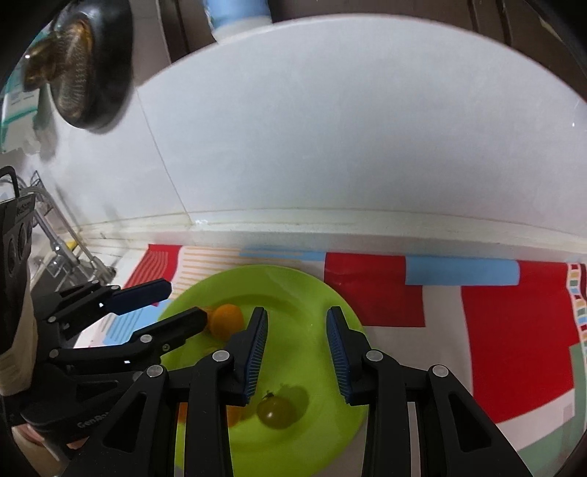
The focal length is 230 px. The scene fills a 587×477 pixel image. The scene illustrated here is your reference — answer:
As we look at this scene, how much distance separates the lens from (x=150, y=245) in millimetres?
318

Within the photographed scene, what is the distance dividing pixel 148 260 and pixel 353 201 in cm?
30.6

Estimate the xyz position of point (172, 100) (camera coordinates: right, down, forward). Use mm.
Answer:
(-126, -154, 165)

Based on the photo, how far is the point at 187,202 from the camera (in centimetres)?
26.6

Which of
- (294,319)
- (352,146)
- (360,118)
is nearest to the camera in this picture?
(360,118)

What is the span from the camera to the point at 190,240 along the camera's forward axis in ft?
0.96

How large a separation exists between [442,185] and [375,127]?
8.4 cm

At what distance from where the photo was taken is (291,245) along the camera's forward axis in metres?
0.25

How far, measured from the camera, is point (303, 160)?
195 millimetres

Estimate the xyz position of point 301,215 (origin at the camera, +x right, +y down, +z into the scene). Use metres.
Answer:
(0.005, -0.039, 0.240)

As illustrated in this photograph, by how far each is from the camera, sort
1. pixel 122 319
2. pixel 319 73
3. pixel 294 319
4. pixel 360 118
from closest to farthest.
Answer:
pixel 319 73 < pixel 360 118 < pixel 294 319 < pixel 122 319

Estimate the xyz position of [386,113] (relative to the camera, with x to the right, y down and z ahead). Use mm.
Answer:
(71, -110, 144)

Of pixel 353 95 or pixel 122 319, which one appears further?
pixel 122 319

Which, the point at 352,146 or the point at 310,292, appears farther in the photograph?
the point at 310,292

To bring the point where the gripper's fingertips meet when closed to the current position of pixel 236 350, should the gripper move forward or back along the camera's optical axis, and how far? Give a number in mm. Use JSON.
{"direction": "back", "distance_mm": 50}

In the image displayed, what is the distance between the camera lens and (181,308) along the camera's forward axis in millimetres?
217

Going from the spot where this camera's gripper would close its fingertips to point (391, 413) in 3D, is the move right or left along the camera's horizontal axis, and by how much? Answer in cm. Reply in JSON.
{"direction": "right", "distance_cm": 2.5}

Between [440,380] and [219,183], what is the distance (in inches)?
9.97

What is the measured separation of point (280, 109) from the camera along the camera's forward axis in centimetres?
16.3

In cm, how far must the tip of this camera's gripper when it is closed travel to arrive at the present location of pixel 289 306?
8.2

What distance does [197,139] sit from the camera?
196 millimetres

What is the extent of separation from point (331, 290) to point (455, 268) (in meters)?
0.14

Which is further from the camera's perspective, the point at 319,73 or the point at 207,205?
the point at 207,205

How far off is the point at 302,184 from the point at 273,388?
0.19 m

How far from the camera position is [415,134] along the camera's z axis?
0.15 m

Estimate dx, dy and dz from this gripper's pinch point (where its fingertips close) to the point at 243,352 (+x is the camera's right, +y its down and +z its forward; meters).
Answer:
(-0.021, 0.001, -0.051)

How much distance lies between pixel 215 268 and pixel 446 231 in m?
0.27
